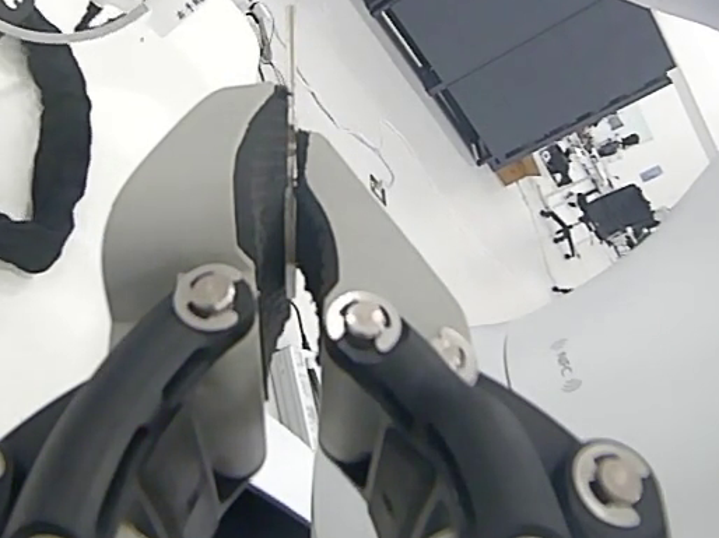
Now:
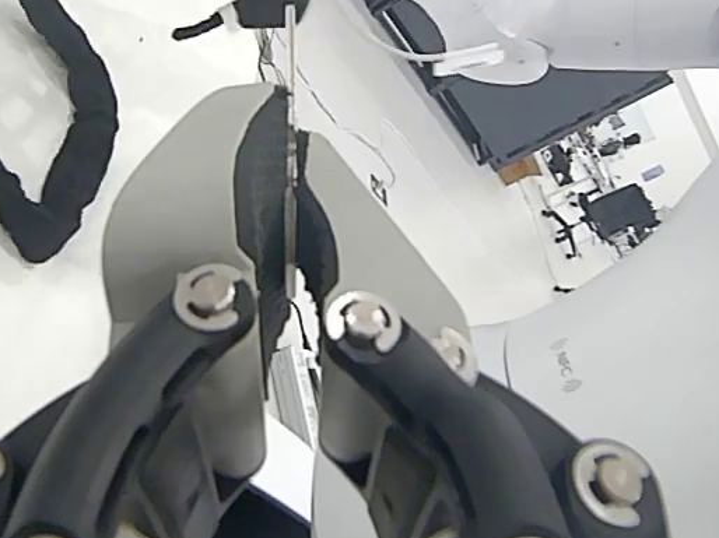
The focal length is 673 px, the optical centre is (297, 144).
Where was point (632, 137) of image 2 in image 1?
[631, 138]
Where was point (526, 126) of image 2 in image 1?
[525, 126]
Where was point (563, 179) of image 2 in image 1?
[561, 180]
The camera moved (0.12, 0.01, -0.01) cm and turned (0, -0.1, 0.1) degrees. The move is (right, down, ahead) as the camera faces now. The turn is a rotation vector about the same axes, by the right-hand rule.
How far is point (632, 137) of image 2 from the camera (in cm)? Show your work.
Same point in image 1: (631, 138)
Lens distortion: small
Without the rotation = (631, 138) rotated by (0, 0.1, -0.1) degrees = (632, 137)
Shift in x = 632 - 632 = 0 px, too small to triangulate
Depth by eye: about 580.2 cm
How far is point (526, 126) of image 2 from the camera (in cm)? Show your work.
Same point in image 1: (525, 126)
Lens distortion: small
Without the rotation = (525, 126) rotated by (0, 0.1, -0.1) degrees = (526, 126)
Shift in x = 526 - 526 = 0 px, too small to triangulate
Depth by eye: about 438.4 cm
